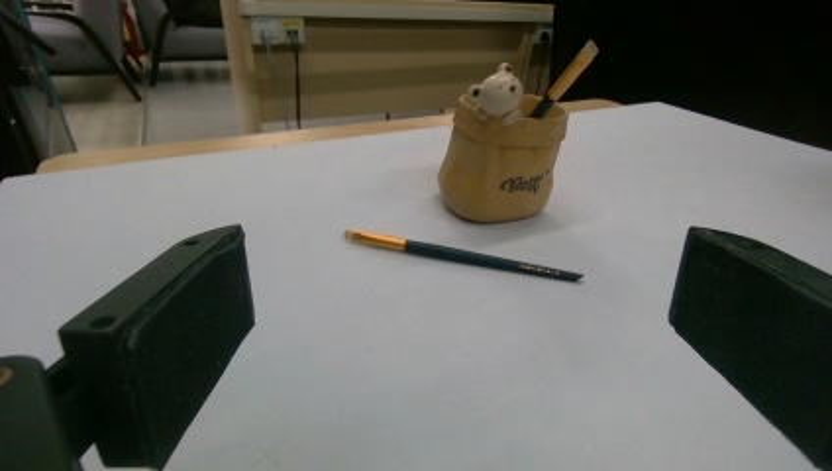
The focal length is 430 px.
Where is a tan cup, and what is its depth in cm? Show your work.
Location: (497, 165)
Opposite edges: (449, 147), (552, 172)
Apparent size = sqrt((552 - 449)^2 + (172 - 147)^2) = 106 px
True size ≈ 7.4 cm
Depth = focal length * true size / apparent size = 430 * 7.4 / 106 = 30.0 cm
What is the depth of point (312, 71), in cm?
154.7
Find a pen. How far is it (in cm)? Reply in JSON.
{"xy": [391, 242], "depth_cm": 27.1}
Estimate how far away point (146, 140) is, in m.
2.26
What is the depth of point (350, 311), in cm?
22.3
